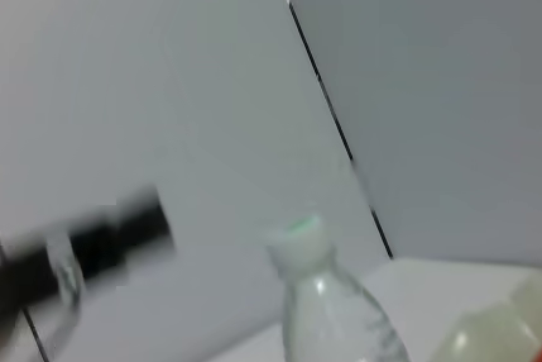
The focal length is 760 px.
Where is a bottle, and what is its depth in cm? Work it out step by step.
Position in the image: (335, 330)
Edges: (283, 344), (379, 305)
Size in the image = sqrt((379 - 283)**2 + (344 - 305)**2) = 104 px
Actual size ~ 5.2 cm
Depth = focal length * actual size / size in the image = 760 * 5.2 / 104 = 38.0 cm
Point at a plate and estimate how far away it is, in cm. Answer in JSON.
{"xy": [493, 343], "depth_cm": 50.1}
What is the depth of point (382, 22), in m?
0.806
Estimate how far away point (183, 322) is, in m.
0.857
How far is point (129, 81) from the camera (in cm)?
86.7
